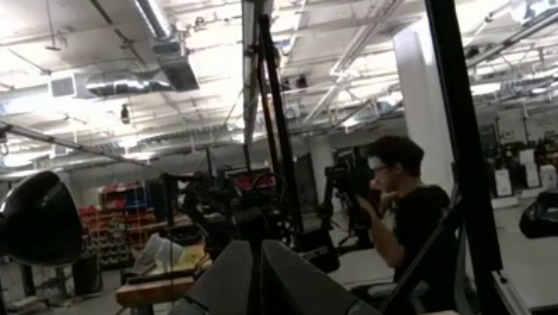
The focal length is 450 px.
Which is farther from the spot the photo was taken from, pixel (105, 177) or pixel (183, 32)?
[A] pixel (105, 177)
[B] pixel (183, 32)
[A]
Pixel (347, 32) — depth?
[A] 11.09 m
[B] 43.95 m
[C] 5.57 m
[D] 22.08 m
[C]
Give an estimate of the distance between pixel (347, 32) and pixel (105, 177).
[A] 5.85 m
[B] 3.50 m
[B]
